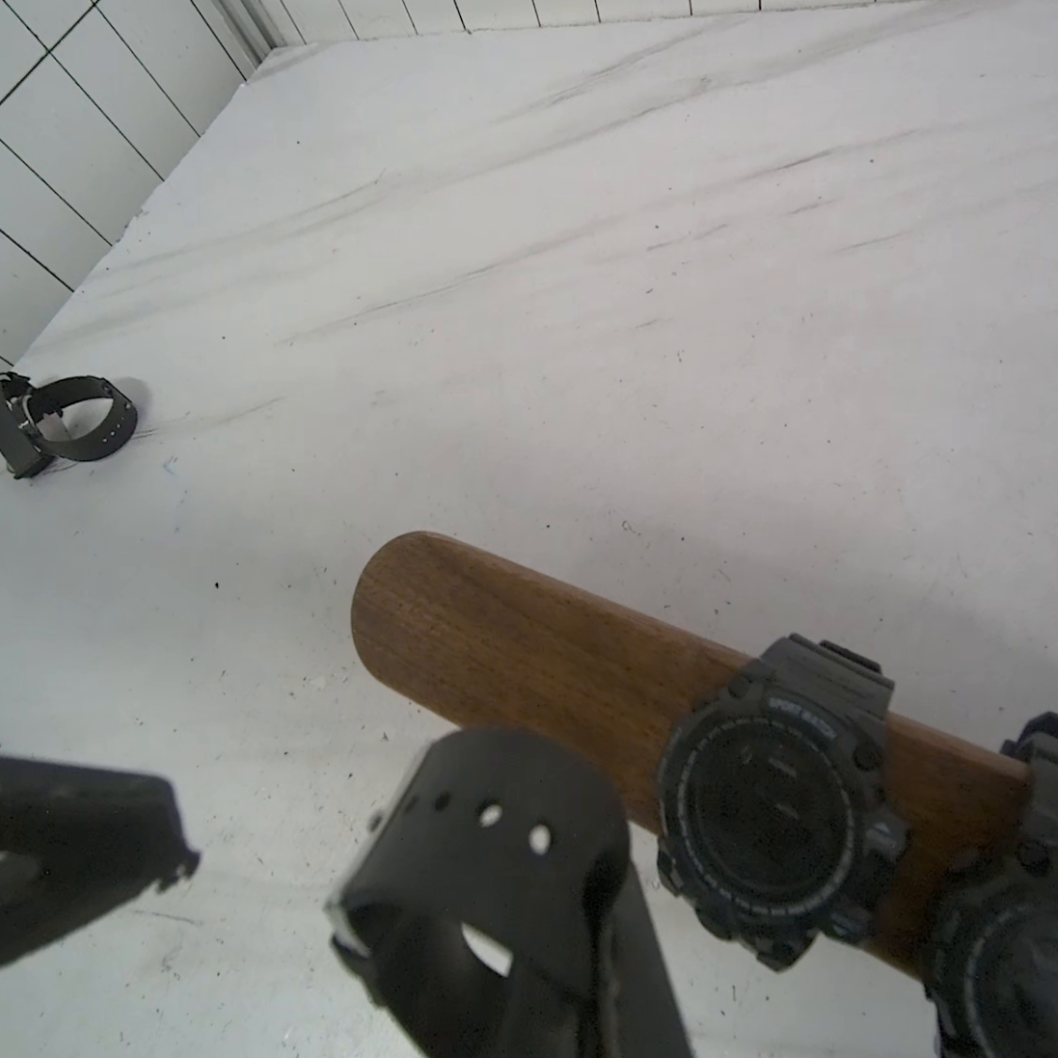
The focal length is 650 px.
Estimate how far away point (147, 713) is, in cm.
32.2
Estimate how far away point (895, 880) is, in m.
0.138
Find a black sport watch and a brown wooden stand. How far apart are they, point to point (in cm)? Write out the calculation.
Black sport watch: at (782, 839), depth ≈ 13.8 cm
Brown wooden stand: at (493, 642), depth ≈ 19.2 cm
Difference across the image ≈ 7.6 cm
Depth difference = 19.2 - 13.8 = 5.4 cm
Straight-line distance = sqrt(difference across the image^2 + depth difference^2) = sqrt(7.6^2 + 5.4^2) = 9.3 cm
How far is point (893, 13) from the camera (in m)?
0.384
